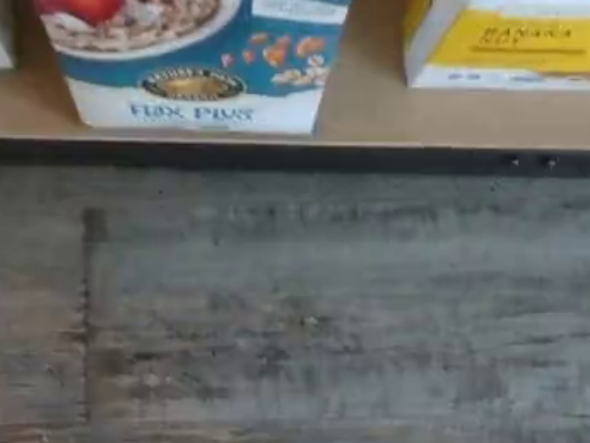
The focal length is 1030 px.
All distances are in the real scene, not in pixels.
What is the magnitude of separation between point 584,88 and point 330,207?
16.4cm

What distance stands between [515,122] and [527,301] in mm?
122

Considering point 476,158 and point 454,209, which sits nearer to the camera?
point 476,158

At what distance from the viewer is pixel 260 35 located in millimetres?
433

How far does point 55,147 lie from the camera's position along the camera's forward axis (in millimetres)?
587

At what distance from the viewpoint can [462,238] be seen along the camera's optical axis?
25.44 inches

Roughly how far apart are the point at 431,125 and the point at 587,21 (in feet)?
0.42

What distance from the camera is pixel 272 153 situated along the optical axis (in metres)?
0.61

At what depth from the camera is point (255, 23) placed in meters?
0.42

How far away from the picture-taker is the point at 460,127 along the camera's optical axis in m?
0.58

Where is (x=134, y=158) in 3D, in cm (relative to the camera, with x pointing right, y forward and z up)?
(-9.6, 61.5, 3.8)

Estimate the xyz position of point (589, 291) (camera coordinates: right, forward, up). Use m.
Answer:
(0.181, 0.646, -0.043)

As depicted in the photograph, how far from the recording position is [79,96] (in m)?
0.50

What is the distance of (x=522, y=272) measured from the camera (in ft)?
2.12

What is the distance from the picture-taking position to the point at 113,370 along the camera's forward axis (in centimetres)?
61.6

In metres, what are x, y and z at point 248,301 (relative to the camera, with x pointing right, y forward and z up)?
(-0.028, 0.629, -0.049)

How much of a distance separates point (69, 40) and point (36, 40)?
13.8 centimetres

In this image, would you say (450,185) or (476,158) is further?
(450,185)

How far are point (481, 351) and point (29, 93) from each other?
0.31 meters

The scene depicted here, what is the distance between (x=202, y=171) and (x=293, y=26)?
230 mm
